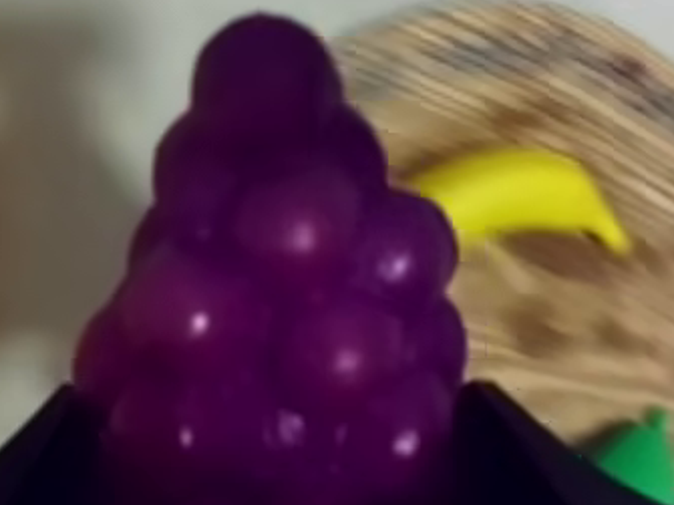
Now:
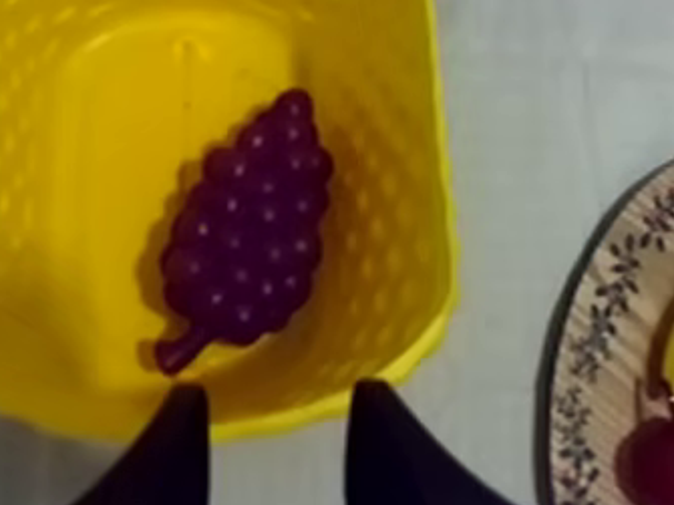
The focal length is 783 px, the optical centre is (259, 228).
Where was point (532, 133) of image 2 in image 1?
[119, 65]
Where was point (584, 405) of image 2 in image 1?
hidden
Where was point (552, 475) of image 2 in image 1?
hidden
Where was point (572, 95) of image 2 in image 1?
[173, 0]
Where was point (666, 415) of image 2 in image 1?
hidden
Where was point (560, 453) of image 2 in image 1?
hidden
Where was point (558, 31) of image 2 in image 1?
out of view
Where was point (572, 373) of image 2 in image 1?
hidden
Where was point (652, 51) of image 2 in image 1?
out of view
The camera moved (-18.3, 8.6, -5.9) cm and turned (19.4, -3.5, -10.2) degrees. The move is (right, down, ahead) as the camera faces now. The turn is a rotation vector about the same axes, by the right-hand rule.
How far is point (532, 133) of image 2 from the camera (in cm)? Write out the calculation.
Match in image 1: (119, 65)
Lens distortion: too large to triangulate
Depth ≈ 39.9 cm
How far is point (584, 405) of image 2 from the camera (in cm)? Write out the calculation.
Match in image 1: hidden, so can't triangulate
Depth ≈ 35.3 cm
